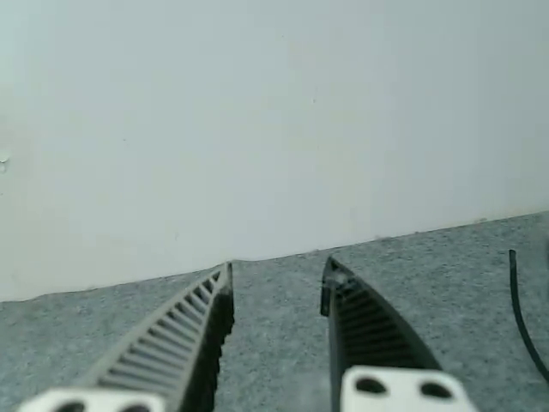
Prompt: What's the 3D distance the point at 173,378 to the point at 542,36 in cm? A rough figure will do. Answer in JSON.
Response: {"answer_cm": 48}

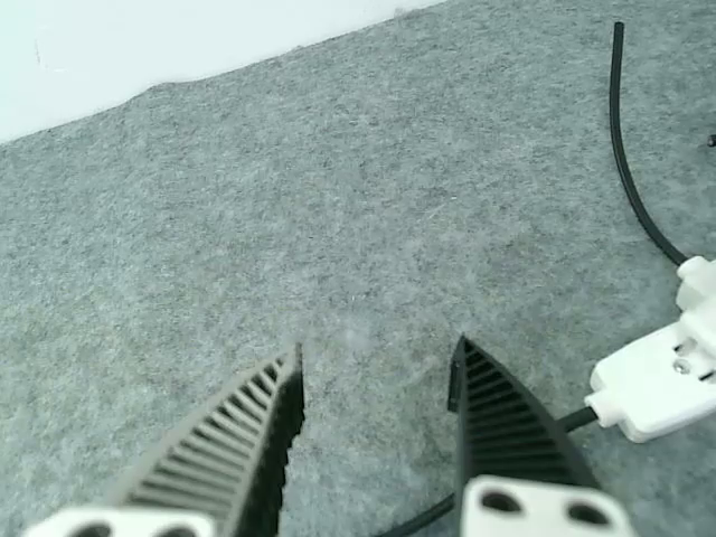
Prompt: What's the 3D distance the point at 43,514 to the point at 295,137 in cm? A rough figure will do. Answer in JSON.
Response: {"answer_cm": 23}

